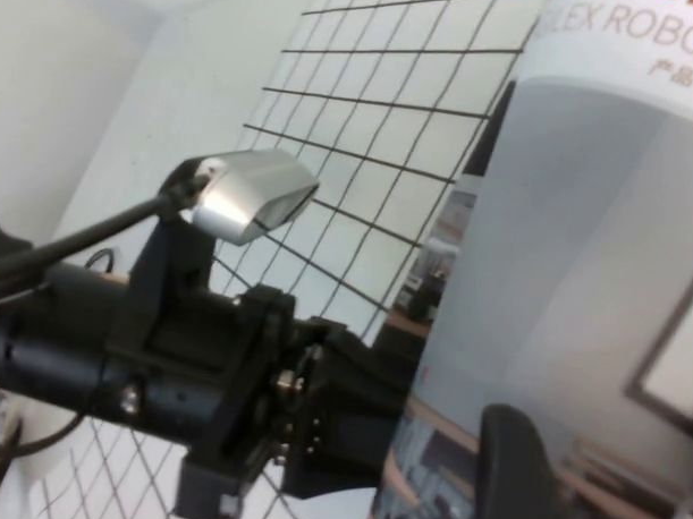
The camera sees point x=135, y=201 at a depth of 33.9 in.
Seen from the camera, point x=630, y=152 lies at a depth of 4.5 in.
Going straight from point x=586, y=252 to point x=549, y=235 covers 0.3 in.
